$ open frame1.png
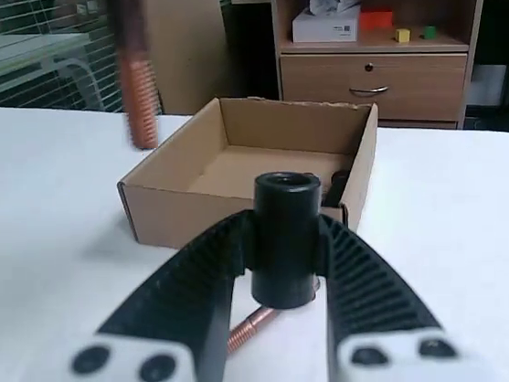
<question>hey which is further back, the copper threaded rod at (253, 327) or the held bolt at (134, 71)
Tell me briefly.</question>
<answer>The copper threaded rod is the more distant one.</answer>
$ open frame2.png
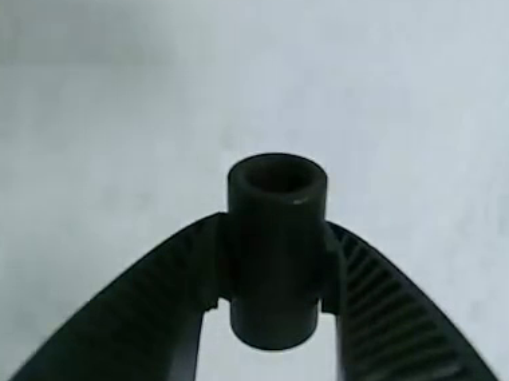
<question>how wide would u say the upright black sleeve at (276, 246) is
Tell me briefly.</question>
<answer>2.2cm</answer>
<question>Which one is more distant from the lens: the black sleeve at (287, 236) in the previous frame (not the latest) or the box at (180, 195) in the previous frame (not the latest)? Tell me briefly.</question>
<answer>Looks like the box.</answer>
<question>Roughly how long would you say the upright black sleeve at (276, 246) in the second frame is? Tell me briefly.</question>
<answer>It measures roughly 4.3cm.</answer>
